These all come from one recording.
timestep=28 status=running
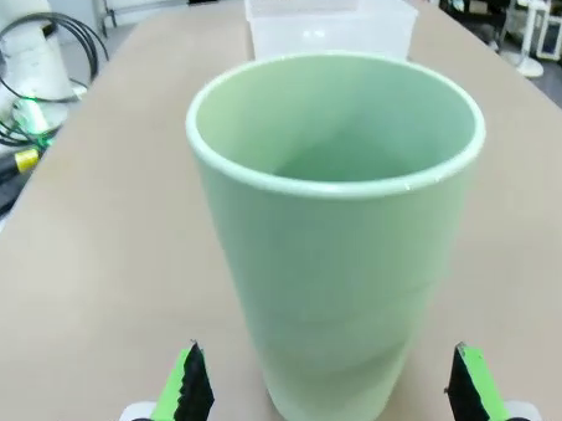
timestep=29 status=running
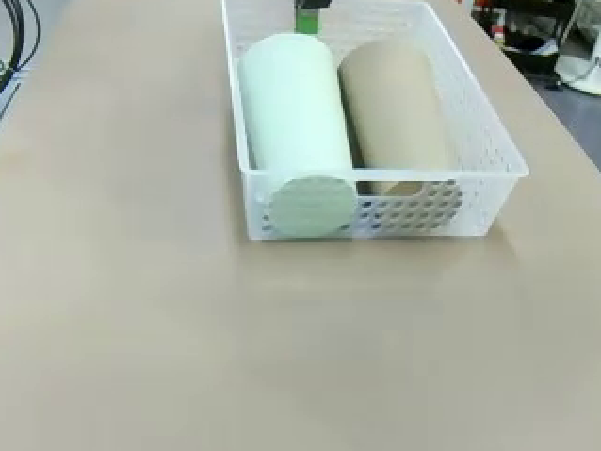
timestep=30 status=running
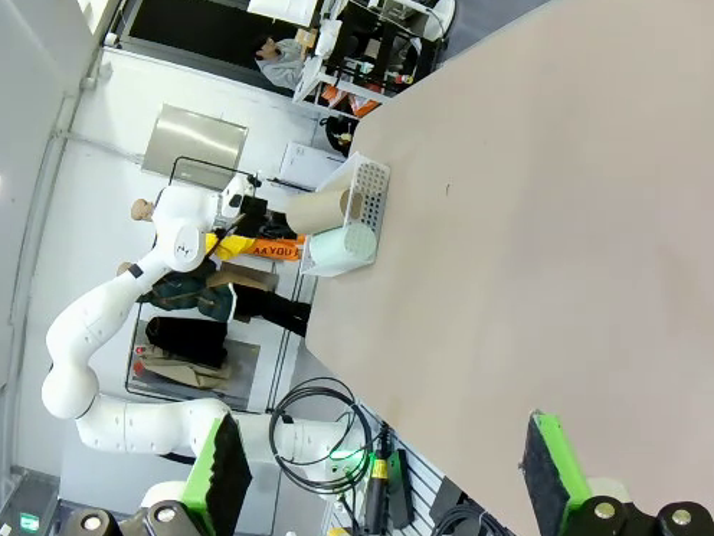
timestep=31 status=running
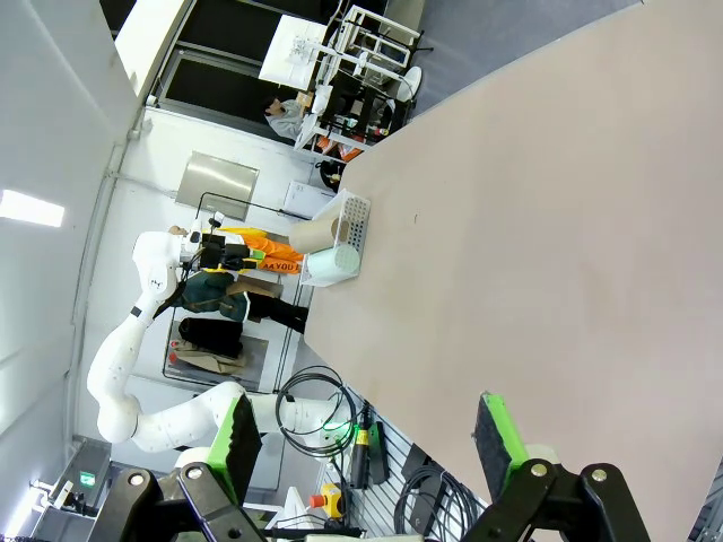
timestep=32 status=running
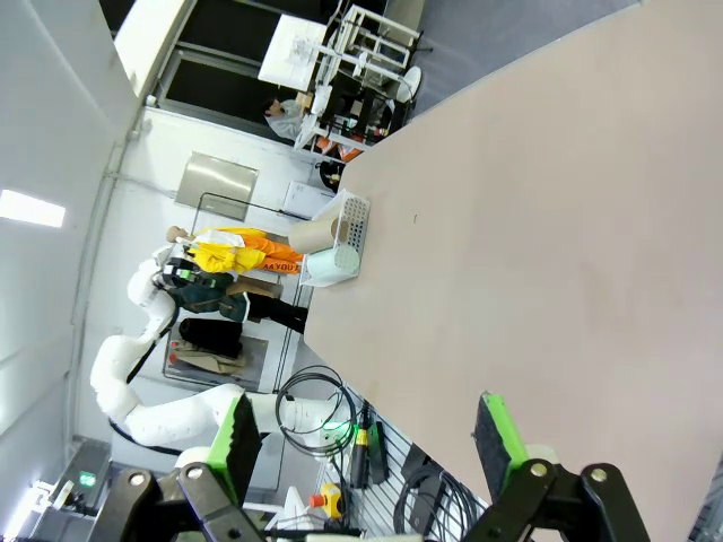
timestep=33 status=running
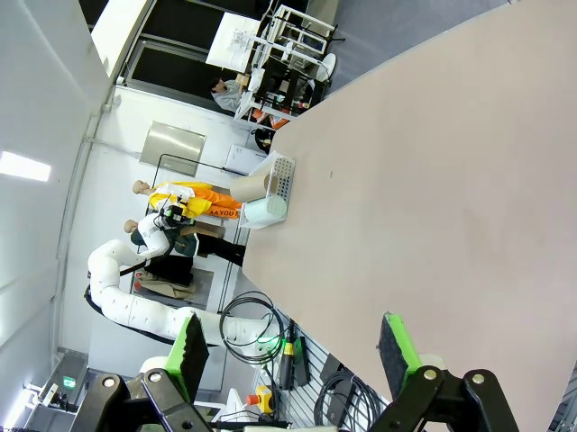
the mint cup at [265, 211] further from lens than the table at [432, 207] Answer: yes
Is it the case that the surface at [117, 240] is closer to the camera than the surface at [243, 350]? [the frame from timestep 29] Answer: no
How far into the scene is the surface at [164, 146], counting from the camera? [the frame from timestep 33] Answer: 414.0 centimetres.
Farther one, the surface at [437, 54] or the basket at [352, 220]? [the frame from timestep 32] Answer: The surface at [437, 54] is farther.
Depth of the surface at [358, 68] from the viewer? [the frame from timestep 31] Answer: 303.5 centimetres.
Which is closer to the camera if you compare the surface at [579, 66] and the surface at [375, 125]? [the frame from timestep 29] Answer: The surface at [375, 125], it seems.
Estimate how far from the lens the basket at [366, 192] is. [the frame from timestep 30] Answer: Looks like 91.6 centimetres.
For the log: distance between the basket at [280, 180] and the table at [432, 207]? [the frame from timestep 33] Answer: approx 54.9 centimetres
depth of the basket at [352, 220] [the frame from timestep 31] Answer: I'd estimate 90.6 centimetres.
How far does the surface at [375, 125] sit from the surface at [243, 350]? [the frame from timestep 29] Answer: My estimate is 20.2 centimetres.
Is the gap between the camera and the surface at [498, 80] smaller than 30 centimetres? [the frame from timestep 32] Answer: no
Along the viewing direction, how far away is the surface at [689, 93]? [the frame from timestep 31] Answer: It's about 26.3 centimetres away.
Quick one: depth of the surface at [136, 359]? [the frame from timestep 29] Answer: 40.5 centimetres from the camera.
